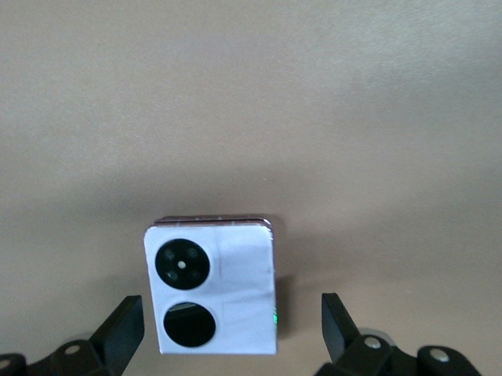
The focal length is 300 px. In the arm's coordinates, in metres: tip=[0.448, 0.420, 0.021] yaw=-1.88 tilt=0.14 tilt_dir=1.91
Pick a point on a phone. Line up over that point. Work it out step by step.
Phone: pixel (212, 287)
Where the gripper would land: (234, 294)
Gap right in the image ≈ -0.012 m
Gap up in the image ≈ 0.005 m
Image right, in the arm's axes = (cos(yaw), sin(yaw)) = (cos(-1.88), sin(-1.88)) = (-0.304, -0.953)
Image up, in the arm's axes = (-sin(yaw), cos(yaw)) = (0.953, -0.304)
Move = gap right × image right + gap up × image up = -0.012 × (-0.304, -0.953) + 0.005 × (0.953, -0.304) = (0.008, 0.010) m
New position = tip + move = (0.448, 0.420) + (0.008, 0.010) = (0.456, 0.430) m
Length of the move = √(0.008² + 0.010²) = 0.013 m
Lined up already (within 0.02 m)? 0.013 < 0.02, so yes
